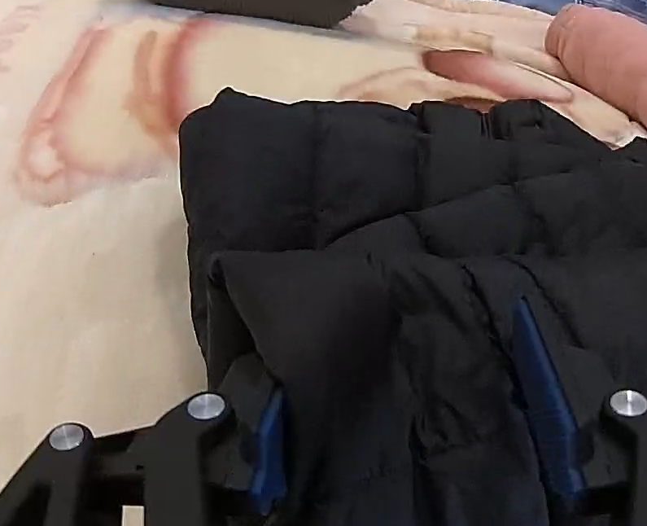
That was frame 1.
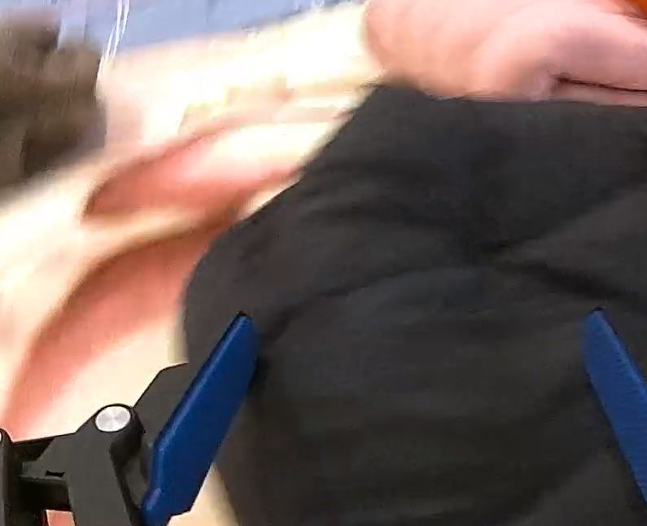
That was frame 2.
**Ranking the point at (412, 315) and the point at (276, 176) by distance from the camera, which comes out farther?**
point at (276, 176)

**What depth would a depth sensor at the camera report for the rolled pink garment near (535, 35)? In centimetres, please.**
26

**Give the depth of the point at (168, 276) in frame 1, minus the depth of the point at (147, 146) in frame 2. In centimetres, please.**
-21

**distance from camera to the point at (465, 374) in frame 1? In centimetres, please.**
11

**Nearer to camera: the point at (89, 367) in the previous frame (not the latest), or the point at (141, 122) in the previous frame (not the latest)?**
point at (89, 367) in the previous frame (not the latest)

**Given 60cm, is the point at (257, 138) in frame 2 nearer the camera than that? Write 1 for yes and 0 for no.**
1

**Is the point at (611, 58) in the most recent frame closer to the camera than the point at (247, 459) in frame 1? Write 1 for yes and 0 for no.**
0

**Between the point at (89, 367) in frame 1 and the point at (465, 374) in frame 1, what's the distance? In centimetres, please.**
15

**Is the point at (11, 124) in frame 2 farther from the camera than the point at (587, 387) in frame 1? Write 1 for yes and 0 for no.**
1

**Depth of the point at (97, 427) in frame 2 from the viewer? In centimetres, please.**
8

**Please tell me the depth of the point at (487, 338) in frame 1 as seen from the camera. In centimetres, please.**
12

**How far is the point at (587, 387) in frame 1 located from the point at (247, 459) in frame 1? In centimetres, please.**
6

